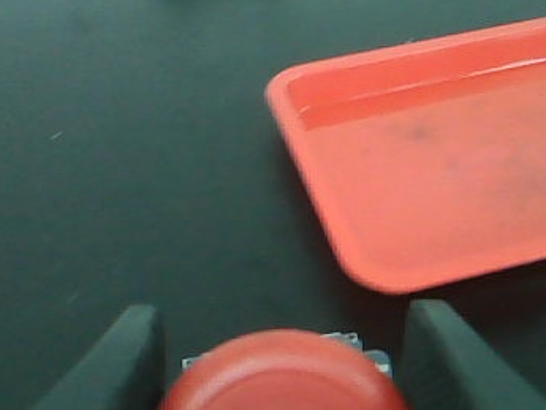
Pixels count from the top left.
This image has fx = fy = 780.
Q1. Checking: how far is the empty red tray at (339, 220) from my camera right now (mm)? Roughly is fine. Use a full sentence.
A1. The empty red tray at (339, 220) sits 499 mm from the camera.

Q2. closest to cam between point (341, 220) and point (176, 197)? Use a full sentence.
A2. Between point (176, 197) and point (341, 220), the nearer to the camera turns out to be point (341, 220).

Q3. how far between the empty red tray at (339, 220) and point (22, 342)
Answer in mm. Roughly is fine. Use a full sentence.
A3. The estimated distance from point (22, 342) to the empty red tray at (339, 220) is 208 mm.

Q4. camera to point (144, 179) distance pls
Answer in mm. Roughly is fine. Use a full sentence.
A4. From where the picture was taken, point (144, 179) is about 600 mm away.

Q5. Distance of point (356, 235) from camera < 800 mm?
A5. Yes.

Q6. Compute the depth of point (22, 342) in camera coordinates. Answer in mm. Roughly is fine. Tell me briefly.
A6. In camera coordinates, point (22, 342) has a depth of 488 mm.

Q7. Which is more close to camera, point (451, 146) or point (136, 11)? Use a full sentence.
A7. Of point (451, 146) and point (136, 11), the one in front from the camera's view is point (451, 146).

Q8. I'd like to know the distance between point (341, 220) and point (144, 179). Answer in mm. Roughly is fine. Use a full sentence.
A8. The vector from point (341, 220) to point (144, 179) has a length of 176 mm.

